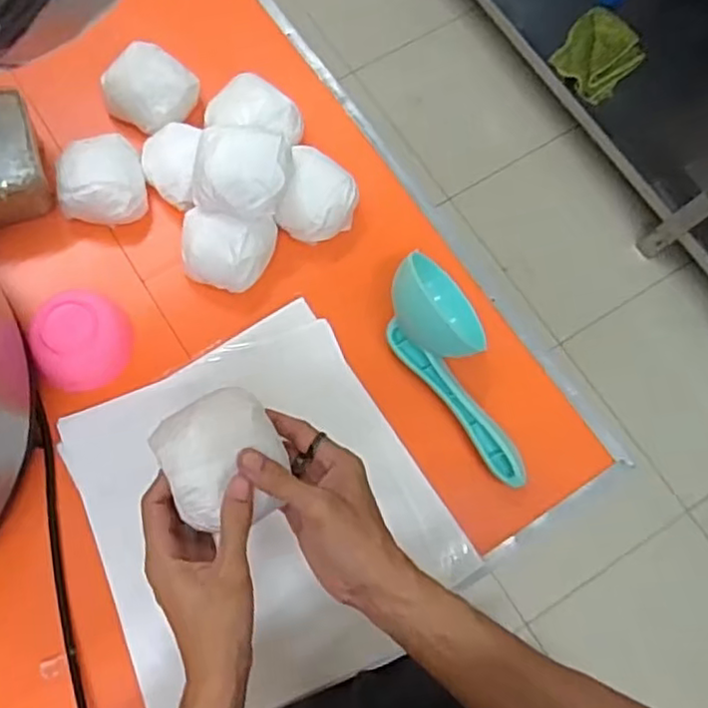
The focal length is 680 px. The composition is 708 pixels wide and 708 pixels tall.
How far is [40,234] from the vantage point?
0.610m

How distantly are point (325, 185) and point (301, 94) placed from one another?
12.9cm

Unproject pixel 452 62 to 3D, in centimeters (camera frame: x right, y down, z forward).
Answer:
(23.5, -75.0, 174.2)

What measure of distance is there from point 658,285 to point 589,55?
0.500 m

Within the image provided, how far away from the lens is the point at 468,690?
0.404m

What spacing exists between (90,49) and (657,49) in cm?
140.4

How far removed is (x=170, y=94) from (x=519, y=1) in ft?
4.683

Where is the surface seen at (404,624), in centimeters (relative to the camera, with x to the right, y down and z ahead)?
(2.5, 15.6, 41.0)

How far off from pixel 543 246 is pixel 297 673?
133.1 centimetres

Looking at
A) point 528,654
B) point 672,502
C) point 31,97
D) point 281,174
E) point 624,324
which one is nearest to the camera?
point 528,654

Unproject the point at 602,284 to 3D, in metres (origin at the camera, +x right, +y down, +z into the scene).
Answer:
(0.541, -0.163, 1.615)

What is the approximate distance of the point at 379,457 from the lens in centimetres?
59.0

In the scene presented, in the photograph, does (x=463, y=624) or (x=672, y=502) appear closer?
(x=463, y=624)

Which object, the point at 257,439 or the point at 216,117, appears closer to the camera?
the point at 257,439

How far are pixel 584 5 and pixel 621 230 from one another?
0.556 metres

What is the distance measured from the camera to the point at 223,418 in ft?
1.361

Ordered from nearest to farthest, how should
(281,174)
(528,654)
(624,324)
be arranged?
1. (528,654)
2. (281,174)
3. (624,324)

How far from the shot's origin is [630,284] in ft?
5.147

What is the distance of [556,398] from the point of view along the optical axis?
0.620 meters

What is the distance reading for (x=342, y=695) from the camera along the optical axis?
0.489 metres

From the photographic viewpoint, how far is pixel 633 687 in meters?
1.302

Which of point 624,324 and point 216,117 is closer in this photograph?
point 216,117

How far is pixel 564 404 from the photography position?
24.35 inches
